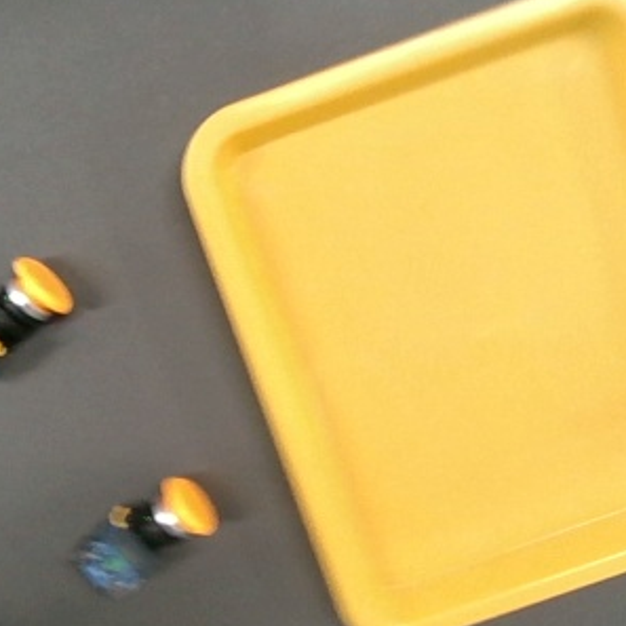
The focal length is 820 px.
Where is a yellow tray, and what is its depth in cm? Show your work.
Location: (485, 291)
Opposite edges: (402, 43), (598, 580)
Size in the image = √((598 − 402)² + (580 − 43)²) = 572 px
Real size ≈ 33.1 cm
Depth = focal length × real size ÷ size in the image = 820 × 33.1 ÷ 572 = 47.5 cm
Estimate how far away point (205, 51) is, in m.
0.45
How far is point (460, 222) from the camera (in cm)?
46.9
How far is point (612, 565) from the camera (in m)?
0.49
